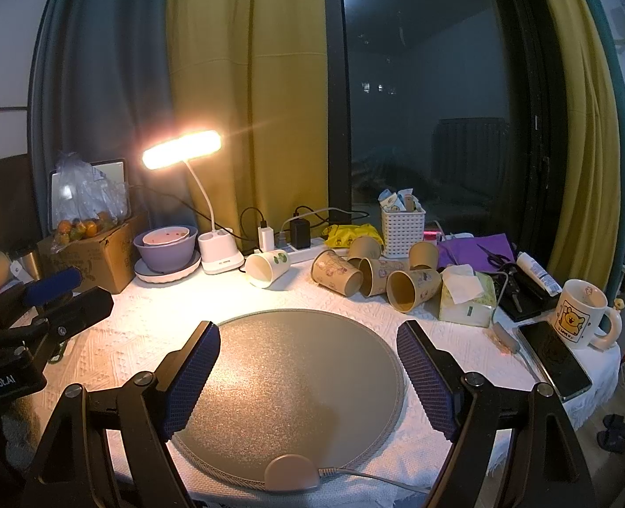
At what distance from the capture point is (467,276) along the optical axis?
398 mm

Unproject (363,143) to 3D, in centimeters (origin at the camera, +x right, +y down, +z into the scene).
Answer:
(14.2, -30.4, 69.8)

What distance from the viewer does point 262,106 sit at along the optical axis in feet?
1.772

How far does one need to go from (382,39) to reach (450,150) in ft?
1.413

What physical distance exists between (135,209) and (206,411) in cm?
59.1

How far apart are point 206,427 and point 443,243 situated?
60.1 centimetres

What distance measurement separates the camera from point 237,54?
19.05 inches

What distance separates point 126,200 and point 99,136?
0.682 feet

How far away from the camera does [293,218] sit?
2.096ft

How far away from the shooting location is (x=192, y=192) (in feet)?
1.983

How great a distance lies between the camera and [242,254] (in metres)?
0.682

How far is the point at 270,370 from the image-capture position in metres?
0.331

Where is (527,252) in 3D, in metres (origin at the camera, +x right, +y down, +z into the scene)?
(0.889, -0.001, 0.862)

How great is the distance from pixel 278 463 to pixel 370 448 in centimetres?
9.2

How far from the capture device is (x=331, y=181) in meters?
0.692

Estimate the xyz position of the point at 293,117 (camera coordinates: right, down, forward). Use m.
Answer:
(-0.043, -0.310, 0.558)

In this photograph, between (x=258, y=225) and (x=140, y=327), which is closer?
(x=140, y=327)

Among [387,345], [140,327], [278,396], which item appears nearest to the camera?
[278,396]

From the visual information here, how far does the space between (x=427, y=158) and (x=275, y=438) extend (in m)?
0.841

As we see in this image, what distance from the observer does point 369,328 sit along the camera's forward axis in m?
0.405

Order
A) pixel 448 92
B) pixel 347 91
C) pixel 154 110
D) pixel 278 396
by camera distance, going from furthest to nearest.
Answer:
pixel 448 92 > pixel 347 91 > pixel 154 110 > pixel 278 396

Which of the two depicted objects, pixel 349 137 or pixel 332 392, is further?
pixel 349 137

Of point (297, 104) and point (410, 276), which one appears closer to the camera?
point (410, 276)
